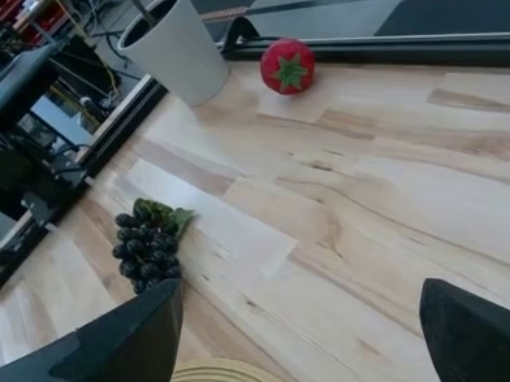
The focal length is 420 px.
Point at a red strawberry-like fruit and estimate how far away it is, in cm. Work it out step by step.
Position in the image: (286, 65)
Edges: (287, 39), (287, 94)
Apparent size = 94 - 39 = 55 px
Actual size: about 6.3 cm
Distance from the camera = focal length * actual size / apparent size = 420 * 6.3 / 55 = 48.1 cm
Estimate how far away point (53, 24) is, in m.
5.998
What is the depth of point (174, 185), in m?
0.596
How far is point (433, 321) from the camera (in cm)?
10.0
